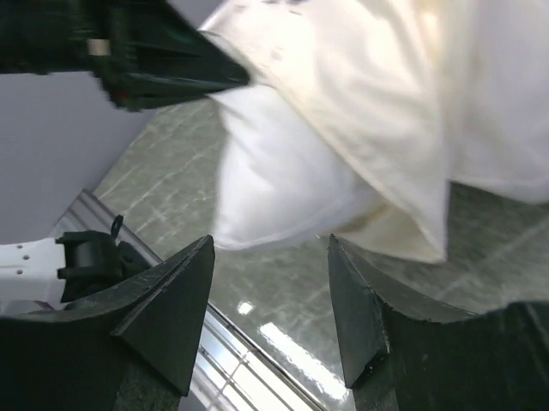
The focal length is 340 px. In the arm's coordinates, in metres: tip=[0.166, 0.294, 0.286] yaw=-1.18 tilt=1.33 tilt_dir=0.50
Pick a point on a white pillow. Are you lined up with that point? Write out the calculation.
White pillow: at (286, 190)
Going straight down, the gripper lands at: (377, 315)
Offset right in the image ~ -0.013 m
Offset up in the image ~ 0.053 m
Image right, in the arm's axes = (cos(yaw), sin(yaw)) = (cos(-1.18), sin(-1.18)) = (0.381, -0.925)
Image up, in the arm's axes = (-sin(yaw), cos(yaw)) = (0.925, 0.381)
Move = offset right * image right + offset up * image up = -0.013 * (0.381, -0.925) + 0.053 * (0.925, 0.381) = (0.044, 0.032) m
Goal = tip + move = (0.166, 0.294) + (0.044, 0.032) = (0.210, 0.326) m
Length of the move = sqrt(0.044**2 + 0.032**2) = 0.054 m
Lined up (within 0.02 m)? 0.054 >= 0.02, so no
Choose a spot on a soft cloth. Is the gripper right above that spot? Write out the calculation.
Soft cloth: at (425, 92)
Going straight down, the gripper lands at: (377, 315)
Offset right in the image ~ 0.078 m
Offset up in the image ~ 0.099 m
Image right, in the arm's axes = (cos(yaw), sin(yaw)) = (cos(-1.18), sin(-1.18)) = (0.381, -0.925)
Image up, in the arm's axes = (-sin(yaw), cos(yaw)) = (0.925, 0.381)
Move = offset right * image right + offset up * image up = 0.078 * (0.381, -0.925) + 0.099 * (0.925, 0.381) = (0.121, -0.034) m
Goal = tip + move = (0.166, 0.294) + (0.121, -0.034) = (0.287, 0.260) m
Length of the move = sqrt(0.121**2 + (-0.034)**2) = 0.126 m
Lined up (within 0.02 m)? 0.126 >= 0.02, so no
